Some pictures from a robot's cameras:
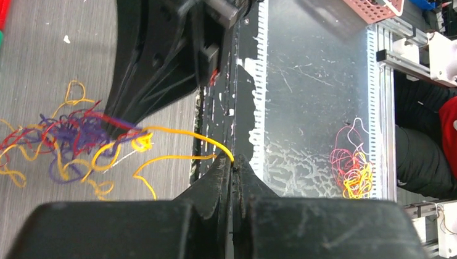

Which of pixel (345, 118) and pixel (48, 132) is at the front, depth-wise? pixel (48, 132)
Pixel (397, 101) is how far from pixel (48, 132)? 974 millimetres
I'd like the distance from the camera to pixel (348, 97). 640 millimetres
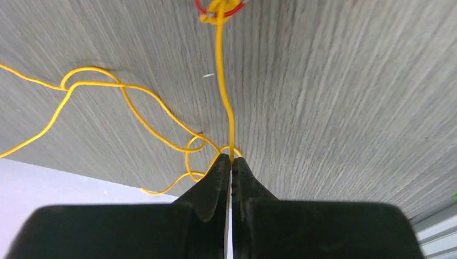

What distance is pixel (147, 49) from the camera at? 134 millimetres
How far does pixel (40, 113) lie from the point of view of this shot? 228 millimetres
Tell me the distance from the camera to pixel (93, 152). 275 millimetres
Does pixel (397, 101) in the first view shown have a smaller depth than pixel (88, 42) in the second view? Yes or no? no
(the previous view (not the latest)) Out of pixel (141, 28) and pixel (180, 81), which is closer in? pixel (141, 28)
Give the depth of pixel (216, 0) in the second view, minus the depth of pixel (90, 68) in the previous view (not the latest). -264 millimetres
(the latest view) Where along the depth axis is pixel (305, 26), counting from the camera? 103 millimetres
